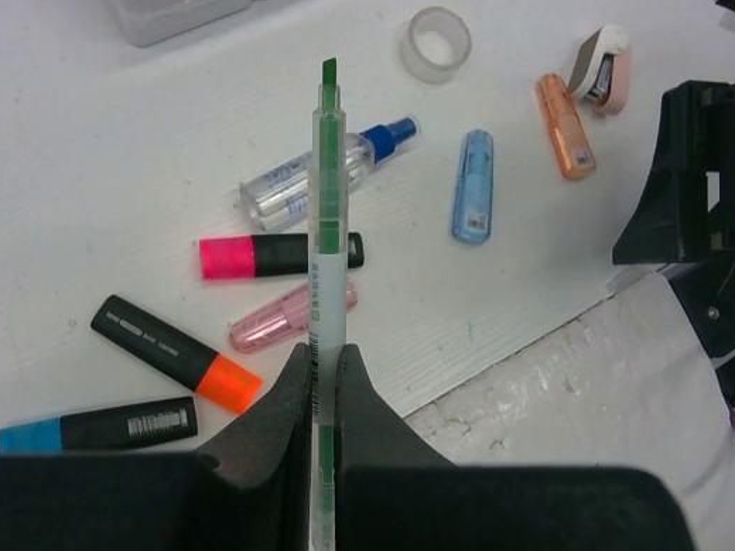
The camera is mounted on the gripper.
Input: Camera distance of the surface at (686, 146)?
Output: 31.0 centimeters
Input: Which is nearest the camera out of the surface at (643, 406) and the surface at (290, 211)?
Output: the surface at (290, 211)
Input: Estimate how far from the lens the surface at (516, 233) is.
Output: 41.3 centimeters
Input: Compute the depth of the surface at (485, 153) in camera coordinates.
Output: 40.5 centimeters
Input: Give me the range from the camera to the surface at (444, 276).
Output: 39.1 centimeters
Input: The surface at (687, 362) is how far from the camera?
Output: 42.6 centimeters
